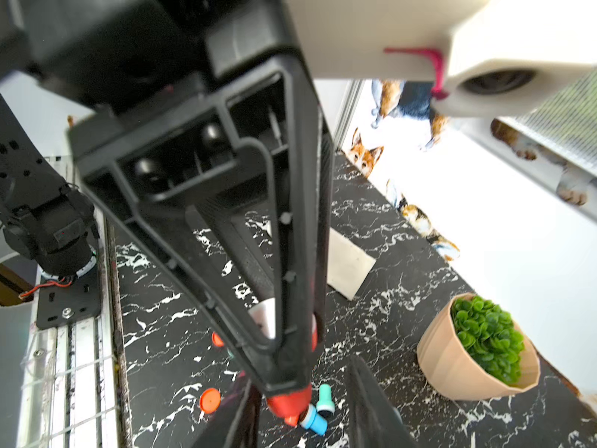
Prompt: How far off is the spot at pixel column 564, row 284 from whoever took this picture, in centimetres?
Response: 47.9 cm

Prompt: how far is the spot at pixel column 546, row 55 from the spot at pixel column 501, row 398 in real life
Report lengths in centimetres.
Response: 58.0 cm

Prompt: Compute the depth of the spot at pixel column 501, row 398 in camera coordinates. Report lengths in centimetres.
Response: 43.0 cm

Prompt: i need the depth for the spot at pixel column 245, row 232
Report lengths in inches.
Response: 4.4 in

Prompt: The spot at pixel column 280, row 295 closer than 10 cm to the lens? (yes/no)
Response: yes

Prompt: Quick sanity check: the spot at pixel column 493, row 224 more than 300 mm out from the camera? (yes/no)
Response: yes

